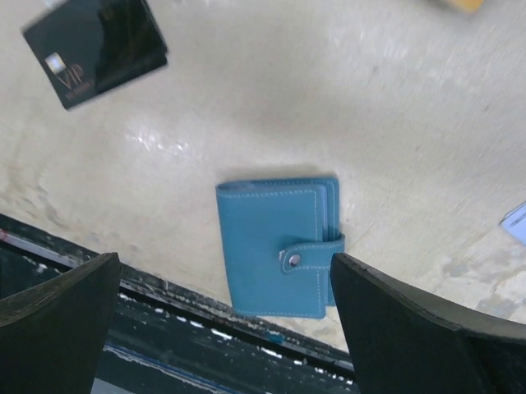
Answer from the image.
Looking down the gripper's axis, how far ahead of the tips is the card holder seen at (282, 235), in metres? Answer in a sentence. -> In the pointing direction, the distance still to close between the jaws and the card holder seen at (282, 235) is 0.065 metres.
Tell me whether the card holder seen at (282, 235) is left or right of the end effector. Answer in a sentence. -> The card holder seen at (282, 235) lies to the gripper's right.
